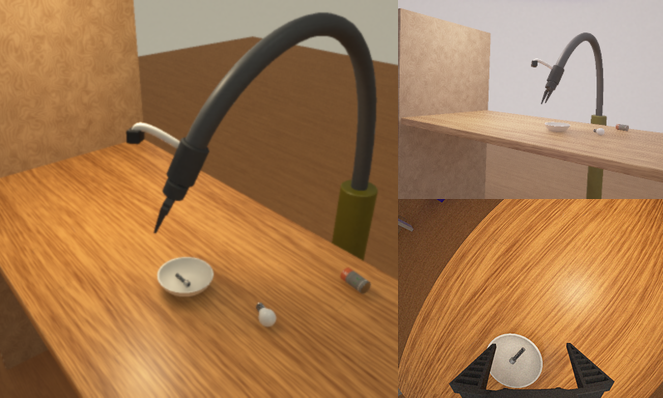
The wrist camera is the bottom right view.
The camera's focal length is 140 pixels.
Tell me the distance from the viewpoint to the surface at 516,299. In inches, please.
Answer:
Roughly 10.4in from the viewpoint.
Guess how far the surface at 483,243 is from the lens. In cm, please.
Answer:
28.2cm, roughly.
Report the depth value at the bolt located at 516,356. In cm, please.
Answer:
24.5cm, roughly.
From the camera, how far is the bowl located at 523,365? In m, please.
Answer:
Around 0.252m.
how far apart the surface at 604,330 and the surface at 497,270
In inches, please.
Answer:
It comes to 9.1in.
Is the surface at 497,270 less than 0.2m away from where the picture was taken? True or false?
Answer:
false
